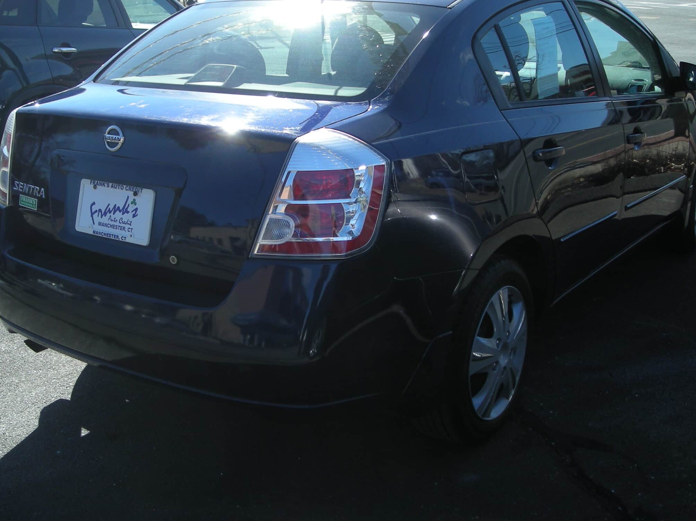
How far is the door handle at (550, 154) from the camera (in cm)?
297.0
